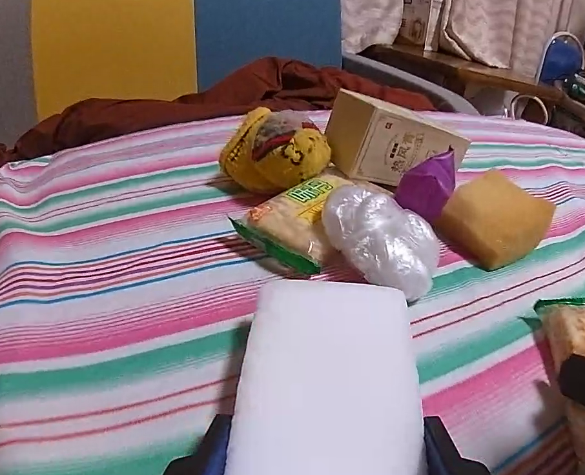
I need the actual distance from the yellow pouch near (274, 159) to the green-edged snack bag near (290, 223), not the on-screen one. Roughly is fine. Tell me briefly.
Estimated: 5 centimetres.

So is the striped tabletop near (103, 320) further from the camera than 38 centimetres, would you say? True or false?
false

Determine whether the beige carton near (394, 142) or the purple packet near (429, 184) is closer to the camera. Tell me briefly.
The purple packet is closer.

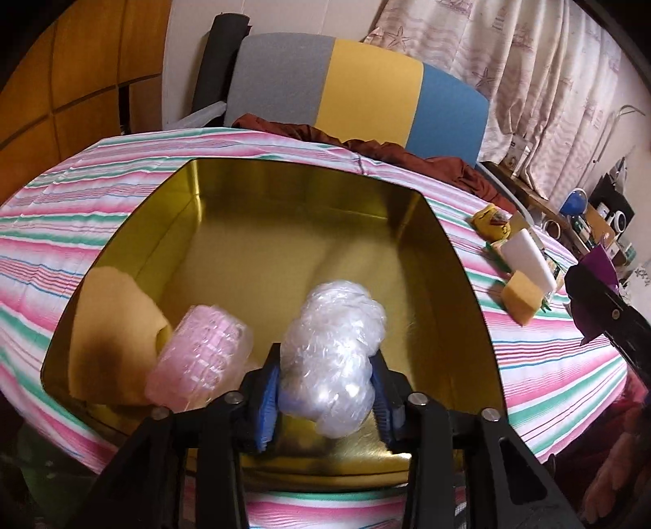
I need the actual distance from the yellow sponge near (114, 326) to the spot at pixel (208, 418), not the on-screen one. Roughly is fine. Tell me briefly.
Estimated: 9 centimetres.

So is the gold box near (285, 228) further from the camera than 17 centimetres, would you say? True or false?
true

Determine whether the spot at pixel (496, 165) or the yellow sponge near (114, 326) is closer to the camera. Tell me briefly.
The yellow sponge near (114, 326) is closer.

